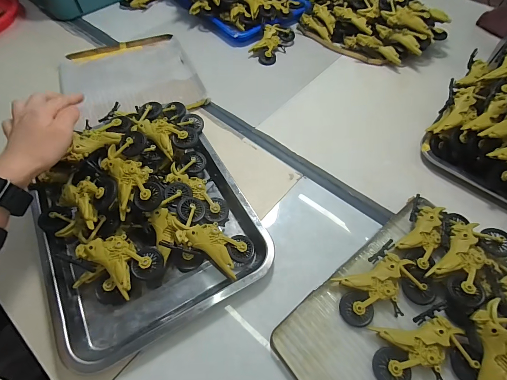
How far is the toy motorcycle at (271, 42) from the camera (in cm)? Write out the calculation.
Edge pixels: (291, 28), (259, 63)
Actual span ≈ 10.4 cm
Span in the image = √((291 - 259)² + (63 - 28)²) = 47 px
Focal length ≈ 280 px
Distance = focal length × actual span / span in the image = 280 × 10.4 / 47 = 62.0 cm
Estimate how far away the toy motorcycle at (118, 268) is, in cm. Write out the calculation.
Edge pixels: (75, 255), (161, 255)
Actual span ≈ 10.6 cm
Span in the image = 161 - 75 = 86 px
Distance = focal length × actual span / span in the image = 280 × 10.6 / 86 = 34.5 cm
